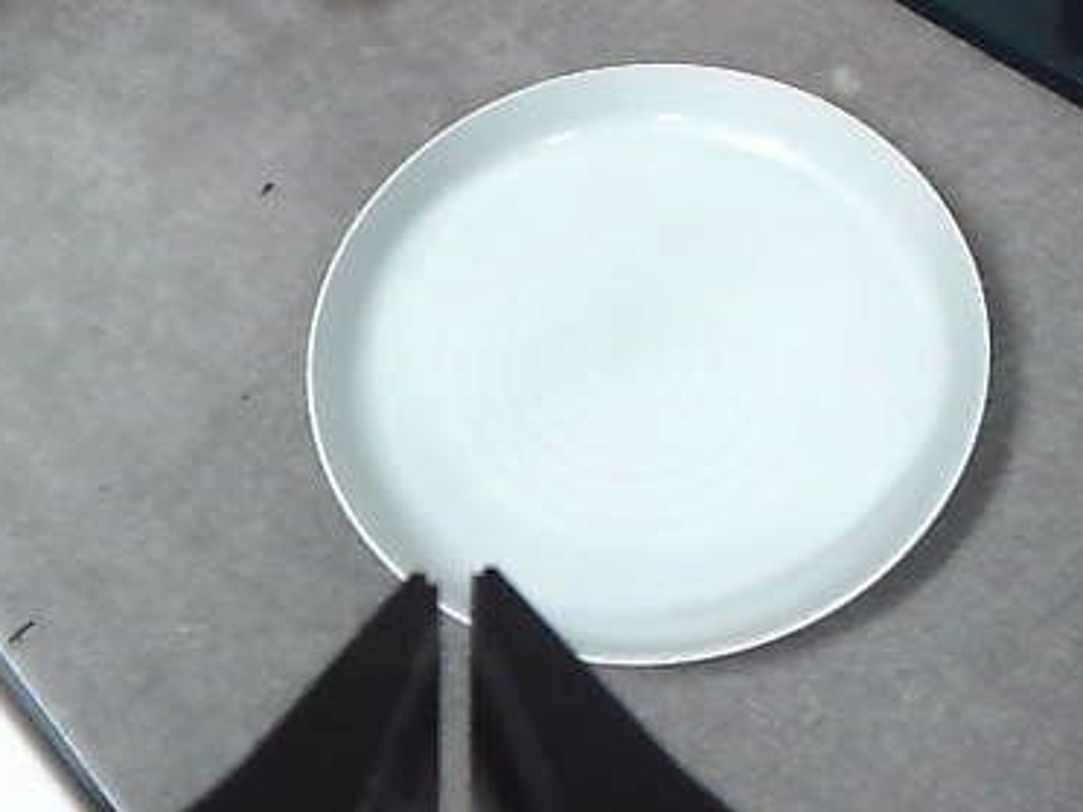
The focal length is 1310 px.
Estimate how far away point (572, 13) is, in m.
0.447
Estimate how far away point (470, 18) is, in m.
0.455
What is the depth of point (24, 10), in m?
0.504
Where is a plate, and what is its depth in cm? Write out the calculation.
Pixel: (647, 333)
Edge pixels: (335, 257), (966, 463)
Apparent size = √((966 - 335)² + (463 - 257)²) = 664 px
True size ≈ 18.4 cm
Distance from the camera = focal length × true size / apparent size = 1310 × 18.4 / 664 = 36.3 cm
